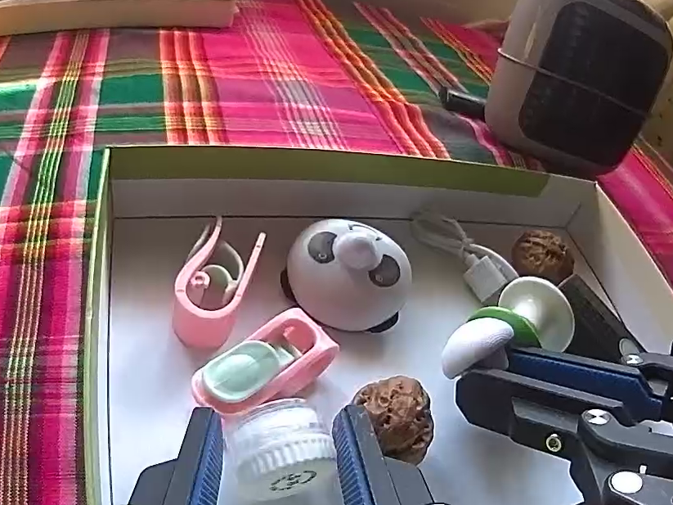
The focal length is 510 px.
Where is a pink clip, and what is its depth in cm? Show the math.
Pixel: (202, 325)
Edge pixels: (179, 271), (243, 296)
Apparent span = √((243 - 179)² + (296 - 271)²) = 69 px
True span ≈ 2.2 cm
Depth = focal length · true span / apparent span = 510 · 2.2 / 69 = 16.3 cm
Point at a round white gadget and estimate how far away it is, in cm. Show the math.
Pixel: (347, 273)
Edge pixels: (287, 260), (409, 291)
Apparent span = √((409 - 287)² + (291 - 260)²) = 126 px
True span ≈ 4.4 cm
Depth = focal length · true span / apparent span = 510 · 4.4 / 126 = 17.8 cm
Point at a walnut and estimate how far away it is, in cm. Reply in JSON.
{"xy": [397, 403], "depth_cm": 12.8}
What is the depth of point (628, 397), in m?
0.119
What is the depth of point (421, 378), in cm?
17.0
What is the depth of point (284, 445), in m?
0.113
